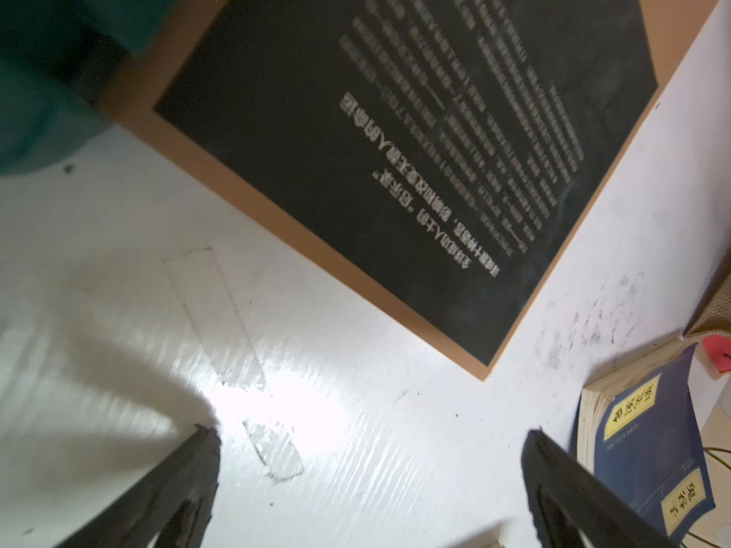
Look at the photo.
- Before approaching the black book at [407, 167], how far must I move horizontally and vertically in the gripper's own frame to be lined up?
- Right: 1.1 centimeters, up: 7.3 centimeters
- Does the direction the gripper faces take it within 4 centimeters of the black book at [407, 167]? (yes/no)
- No
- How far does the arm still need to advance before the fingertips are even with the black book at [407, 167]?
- 3.2 centimeters
